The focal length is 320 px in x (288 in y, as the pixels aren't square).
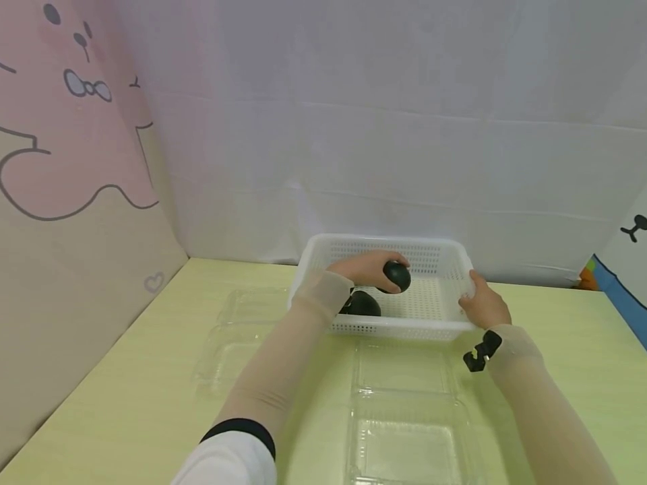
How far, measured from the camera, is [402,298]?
27.18 inches

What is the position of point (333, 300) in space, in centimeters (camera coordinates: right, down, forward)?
(1.4, 9.2, 45.7)

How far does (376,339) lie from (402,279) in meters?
0.140

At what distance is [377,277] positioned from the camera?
500 millimetres

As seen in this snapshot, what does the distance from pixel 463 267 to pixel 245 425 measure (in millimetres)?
478

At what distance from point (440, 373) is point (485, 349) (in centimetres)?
12.5

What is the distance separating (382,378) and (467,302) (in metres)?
0.204

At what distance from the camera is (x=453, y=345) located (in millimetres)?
573

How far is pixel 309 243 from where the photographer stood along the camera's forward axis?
0.708 meters

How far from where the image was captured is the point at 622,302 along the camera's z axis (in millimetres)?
608

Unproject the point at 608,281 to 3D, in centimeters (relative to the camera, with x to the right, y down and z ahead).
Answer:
(62.2, 9.5, 64.3)

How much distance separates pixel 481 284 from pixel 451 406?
0.738 feet

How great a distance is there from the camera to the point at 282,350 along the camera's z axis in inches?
16.33

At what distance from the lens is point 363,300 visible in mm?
629

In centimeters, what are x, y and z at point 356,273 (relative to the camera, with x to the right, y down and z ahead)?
(5.0, 5.0, 47.3)

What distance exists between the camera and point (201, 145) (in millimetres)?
681

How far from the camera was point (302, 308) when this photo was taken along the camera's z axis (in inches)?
17.51
